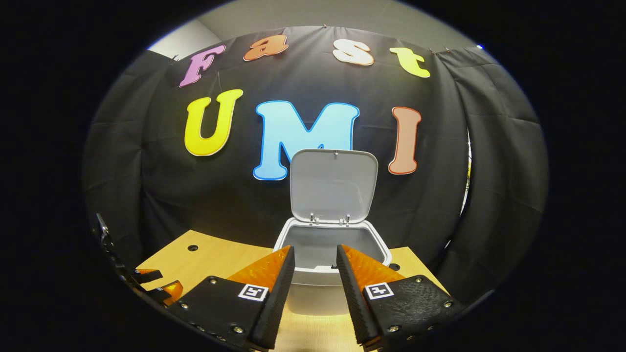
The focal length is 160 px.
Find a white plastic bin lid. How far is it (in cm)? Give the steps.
Pixel: (333, 174)
Opposite edges: (290, 184), (374, 188)
Size in the image = √((374 − 290)² + (188 − 184)²) = 84 px
True size ≈ 18.9 cm
Distance = focal length × true size ÷ size in the image = 160 × 18.9 ÷ 84 = 36.0 cm
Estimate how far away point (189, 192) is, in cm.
53.2
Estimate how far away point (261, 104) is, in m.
0.450
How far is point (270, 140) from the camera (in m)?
0.477
